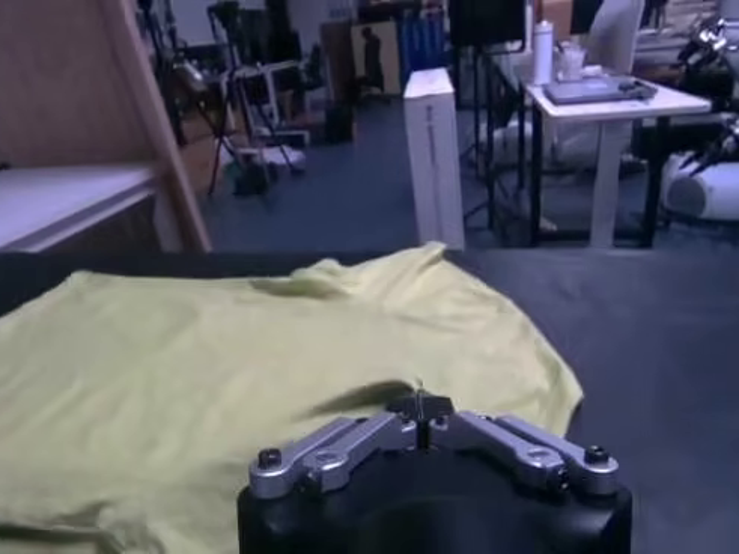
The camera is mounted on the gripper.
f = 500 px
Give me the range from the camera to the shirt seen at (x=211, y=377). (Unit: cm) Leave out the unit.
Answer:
42
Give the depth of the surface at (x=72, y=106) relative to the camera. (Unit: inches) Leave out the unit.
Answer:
60
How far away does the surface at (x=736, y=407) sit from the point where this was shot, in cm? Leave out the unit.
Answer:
31
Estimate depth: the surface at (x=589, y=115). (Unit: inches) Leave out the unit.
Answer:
45
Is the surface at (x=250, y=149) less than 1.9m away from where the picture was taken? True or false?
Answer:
false
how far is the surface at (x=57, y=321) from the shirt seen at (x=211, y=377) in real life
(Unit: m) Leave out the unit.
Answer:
0.24
